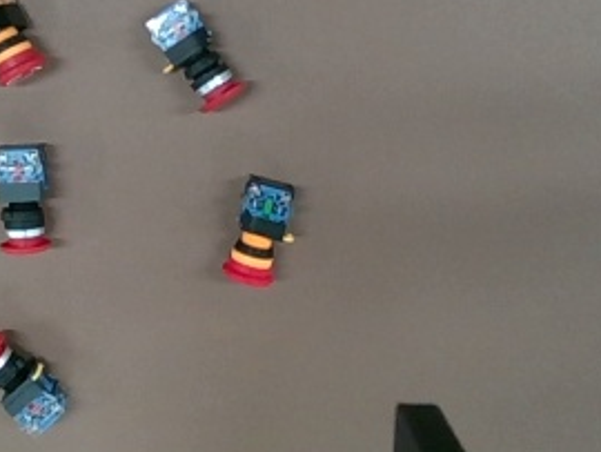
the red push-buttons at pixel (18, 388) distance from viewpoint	25.1 in
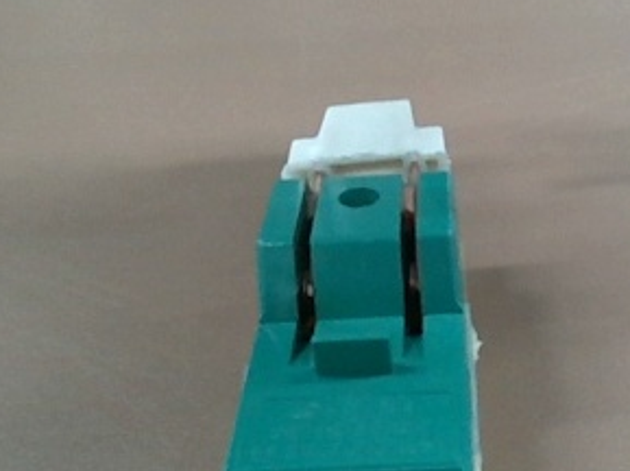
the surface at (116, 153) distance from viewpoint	13.0 in
